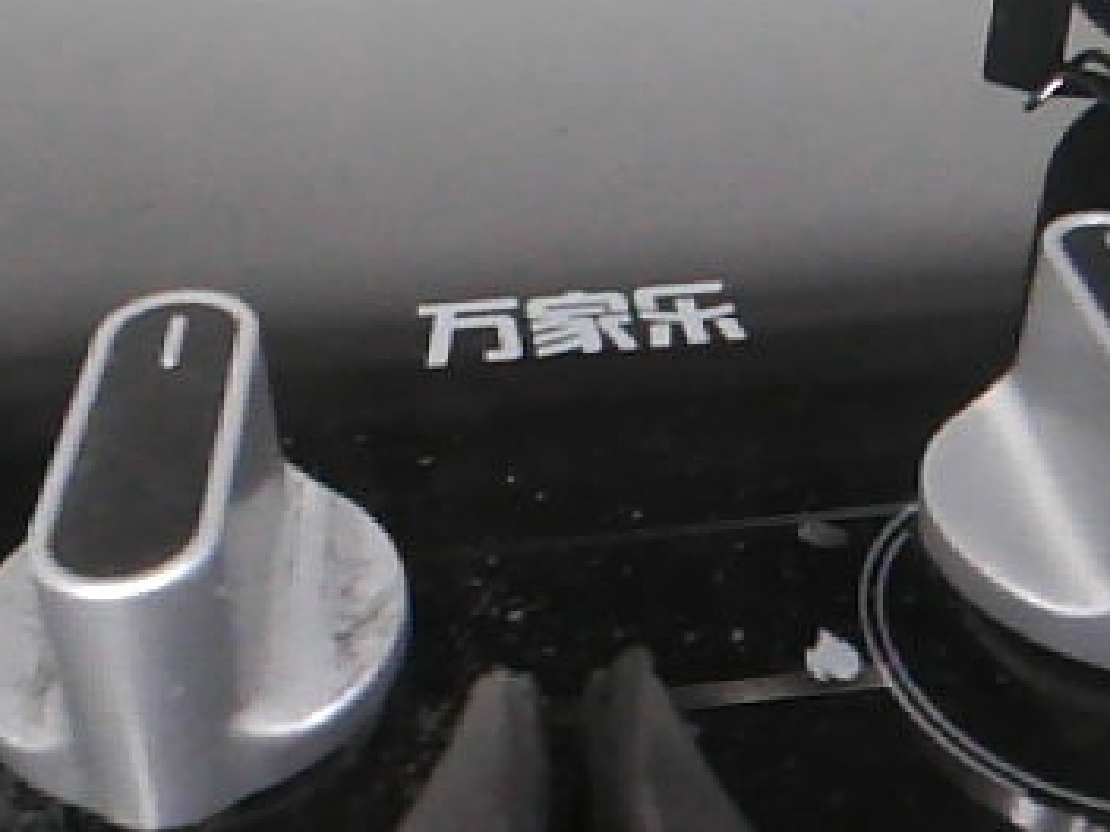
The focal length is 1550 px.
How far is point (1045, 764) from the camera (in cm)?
16.3
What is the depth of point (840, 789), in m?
0.161
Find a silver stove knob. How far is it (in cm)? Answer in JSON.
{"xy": [193, 628], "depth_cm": 13.0}
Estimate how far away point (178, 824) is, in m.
0.138
